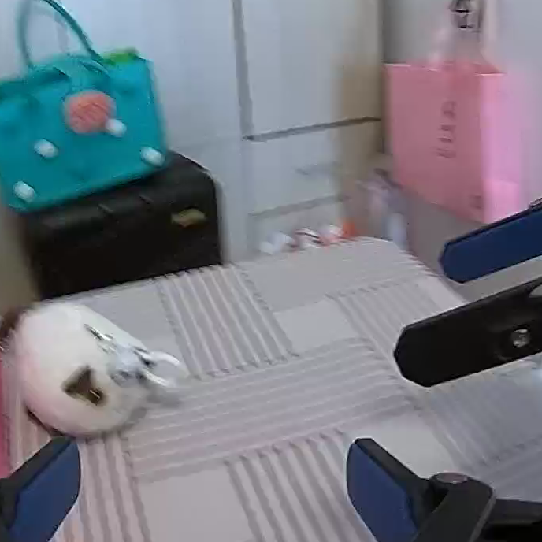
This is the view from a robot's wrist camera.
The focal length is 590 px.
Which image half, right or left, should the arm drop a lid in so it is on the other side from the round white plush toy?
=> right
Turning the picture 90 degrees clockwise into portrait, which half would hold the teal bag at <75, 126>, the bottom or top?
=> top
From one position equally far from both, which of the round white plush toy or the teal bag at <75, 126> would still fit entirely in the frame at a tighter zoom?
=> the round white plush toy
After setting the jaws for the teal bag at <75, 126> and then reaching for the round white plush toy, is the jaw gap too wide or too narrow?
=> too wide
If the left half of the photo were blacked out, could you still see the round white plush toy?
=> no
